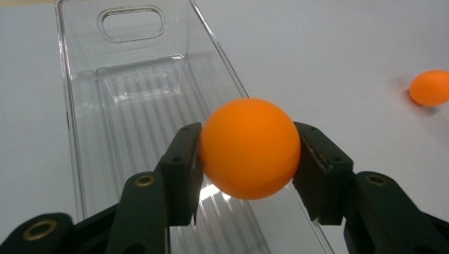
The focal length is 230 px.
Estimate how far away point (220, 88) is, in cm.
24.1
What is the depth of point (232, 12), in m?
0.306
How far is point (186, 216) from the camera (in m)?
0.074
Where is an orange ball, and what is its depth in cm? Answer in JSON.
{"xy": [250, 145], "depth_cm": 6.8}
